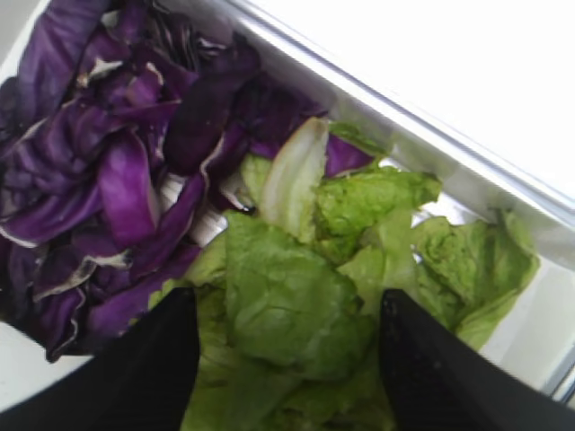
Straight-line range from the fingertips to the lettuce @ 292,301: 0.6 cm.
